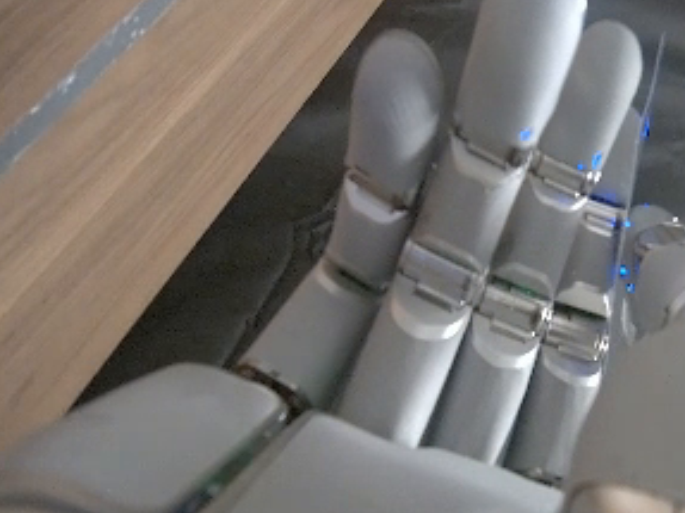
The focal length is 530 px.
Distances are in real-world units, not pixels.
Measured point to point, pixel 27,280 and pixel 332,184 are 13.4in apart.
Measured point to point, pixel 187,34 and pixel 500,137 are 15.2in apart.
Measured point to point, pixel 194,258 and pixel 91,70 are 11.1in apart.
